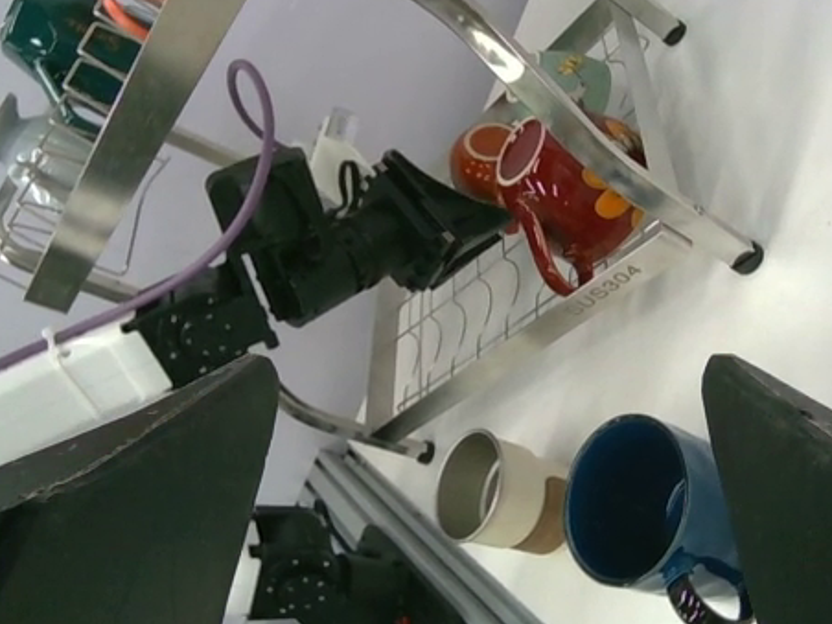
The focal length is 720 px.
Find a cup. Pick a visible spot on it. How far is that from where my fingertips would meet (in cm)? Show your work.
Where the fingertips would meet: pixel (487, 367), depth ~ 14.9 cm
Cup: pixel (499, 494), depth ~ 46.6 cm
Ahead = object depth - fingertip depth = 46.6 - 14.9 = 31.7 cm
Right of the fingertips ~ 0.0 cm
Down from the fingertips ~ 12.5 cm
Distance = sqrt(ahead**2 + right**2 + down**2) = sqrt(31.7**2 + 0.0**2 + 12.5**2) = 34.1 cm
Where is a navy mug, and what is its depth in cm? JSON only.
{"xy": [647, 525], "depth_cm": 43.4}
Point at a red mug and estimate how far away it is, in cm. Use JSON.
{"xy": [573, 218], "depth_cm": 49.8}
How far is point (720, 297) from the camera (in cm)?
49.1
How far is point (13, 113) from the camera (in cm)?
51.4
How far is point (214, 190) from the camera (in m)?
0.469
